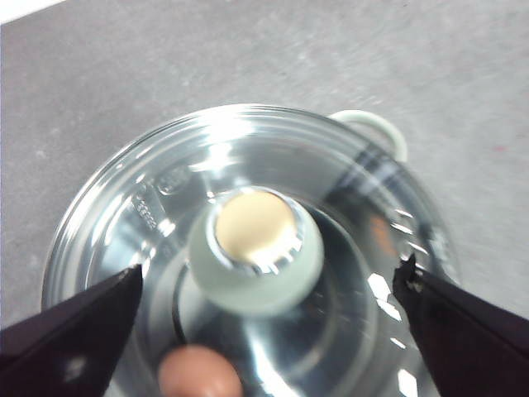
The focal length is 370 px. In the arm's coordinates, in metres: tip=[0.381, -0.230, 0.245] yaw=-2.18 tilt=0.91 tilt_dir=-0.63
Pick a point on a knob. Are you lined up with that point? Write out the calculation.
Knob: at (254, 257)
Spot straight below the gripper: (266, 358)
Offset right in the image ≈ -0.007 m
Offset up in the image ≈ 0.023 m
Image right, in the arm's axes = (cos(yaw), sin(yaw)) = (cos(-2.18), sin(-2.18)) = (-0.572, -0.820)
Image up, in the arm's axes = (-sin(yaw), cos(yaw)) = (0.820, -0.572)
Move = offset right · image right + offset up · image up = -0.007 · (-0.572, -0.820) + 0.023 · (0.820, -0.572) = (0.023, -0.007) m
New position = tip + move = (0.381, -0.230) + (0.023, -0.007) = (0.404, -0.237) m
Length of the move = √(0.023² + (-0.007)²) = 0.024 m
Lined up (within 0.02 m)? 0.024 ≥ 0.02, so no
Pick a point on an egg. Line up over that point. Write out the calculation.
Egg: at (199, 375)
Spot straight below the gripper: (266, 358)
Offset right in the image ≈ -0.044 m
Offset up in the image ≈ -0.016 m
Image right, in the arm's axes = (cos(yaw), sin(yaw)) = (cos(-2.18), sin(-2.18)) = (-0.572, -0.820)
Image up, in the arm's axes = (-sin(yaw), cos(yaw)) = (0.820, -0.572)
Move = offset right · image right + offset up · image up = -0.044 · (-0.572, -0.820) + (-0.016) · (0.820, -0.572) = (0.012, 0.045) m
New position = tip + move = (0.381, -0.230) + (0.012, 0.045) = (0.393, -0.185) m
Length of the move = √(0.012² + 0.045²) = 0.047 m
Lined up already (within 0.02 m)? 0.047 ≥ 0.02, so no
